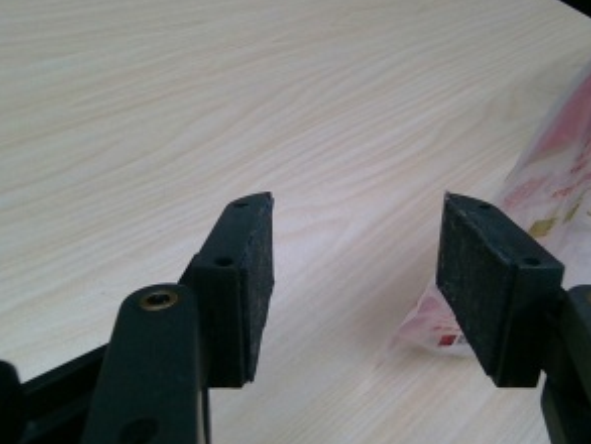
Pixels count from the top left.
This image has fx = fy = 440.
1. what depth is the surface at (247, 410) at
Maybe 20.6 centimetres.
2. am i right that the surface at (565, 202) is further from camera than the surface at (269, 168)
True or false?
false
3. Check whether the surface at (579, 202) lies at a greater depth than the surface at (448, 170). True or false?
false
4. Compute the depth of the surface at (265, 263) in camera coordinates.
The depth is 10.4 centimetres.
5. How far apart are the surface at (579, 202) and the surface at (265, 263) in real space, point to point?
Roughly 10.9 centimetres in a straight line.
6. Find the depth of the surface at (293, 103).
About 35.2 centimetres.
